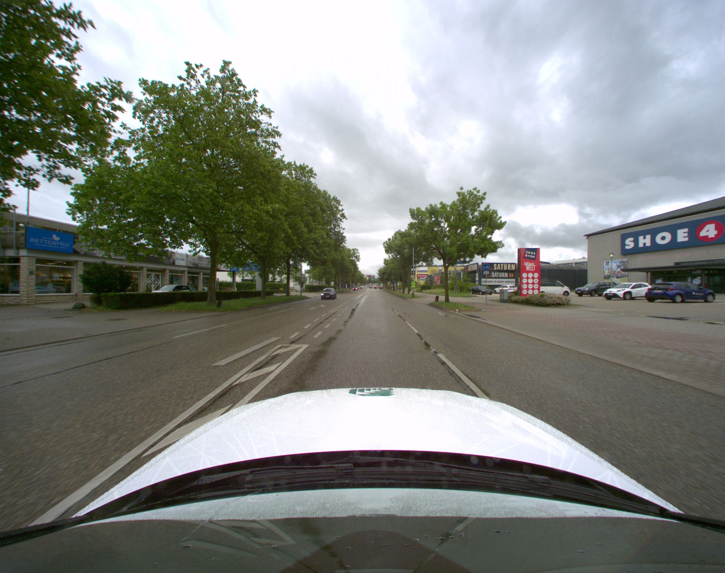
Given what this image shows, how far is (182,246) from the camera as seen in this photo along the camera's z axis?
50.2 ft

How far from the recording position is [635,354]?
19.0 ft

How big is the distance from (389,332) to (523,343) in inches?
150

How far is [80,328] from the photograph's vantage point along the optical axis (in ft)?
34.6

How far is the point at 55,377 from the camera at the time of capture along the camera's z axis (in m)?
4.90

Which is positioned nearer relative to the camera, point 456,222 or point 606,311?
point 606,311

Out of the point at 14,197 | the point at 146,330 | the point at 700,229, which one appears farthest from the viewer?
the point at 700,229

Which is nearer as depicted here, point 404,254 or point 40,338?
point 40,338

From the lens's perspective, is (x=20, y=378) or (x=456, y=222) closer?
(x=20, y=378)

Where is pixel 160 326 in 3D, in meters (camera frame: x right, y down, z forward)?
(-8.70, 1.74, 11.38)

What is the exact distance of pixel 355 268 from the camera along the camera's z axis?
74.2 m

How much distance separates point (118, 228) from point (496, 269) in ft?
190

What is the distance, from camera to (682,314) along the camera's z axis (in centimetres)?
1244

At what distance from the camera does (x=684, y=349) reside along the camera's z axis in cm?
588

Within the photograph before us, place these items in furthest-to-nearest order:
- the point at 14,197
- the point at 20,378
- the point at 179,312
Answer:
the point at 179,312 > the point at 14,197 > the point at 20,378

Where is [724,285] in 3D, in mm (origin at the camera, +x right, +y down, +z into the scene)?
(41586, 115, 31610)

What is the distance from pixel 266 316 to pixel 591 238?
5760cm

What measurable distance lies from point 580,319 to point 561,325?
2131mm

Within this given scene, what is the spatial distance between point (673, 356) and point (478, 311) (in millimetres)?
10229

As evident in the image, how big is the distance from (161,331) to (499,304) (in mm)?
20301

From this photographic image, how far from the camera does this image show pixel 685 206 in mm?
38853

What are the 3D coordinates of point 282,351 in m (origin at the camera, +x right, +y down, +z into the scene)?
(-2.00, 1.56, 6.42)

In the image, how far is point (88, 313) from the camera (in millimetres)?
14738
